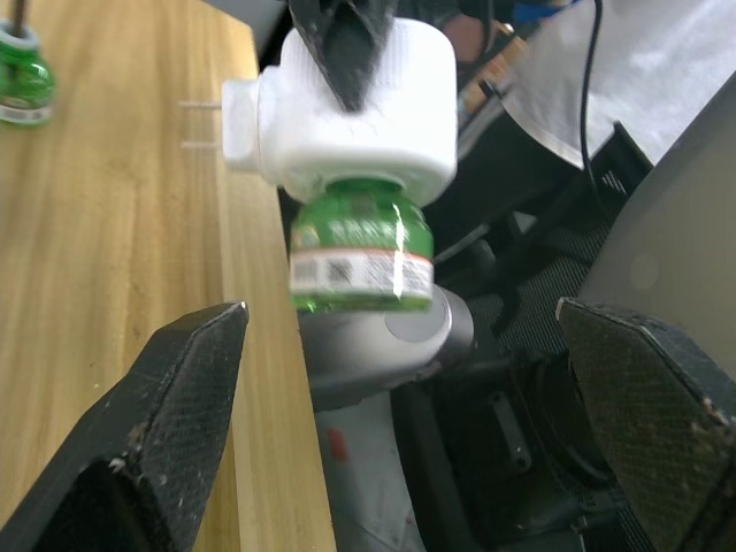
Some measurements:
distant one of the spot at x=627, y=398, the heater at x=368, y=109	the heater at x=368, y=109
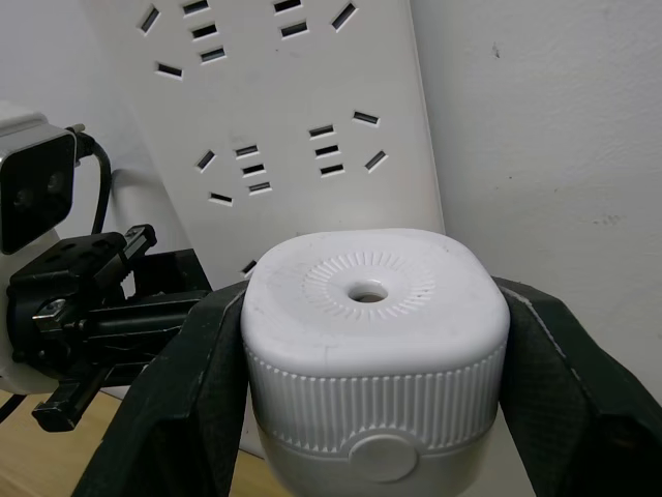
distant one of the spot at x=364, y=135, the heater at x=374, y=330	the spot at x=364, y=135
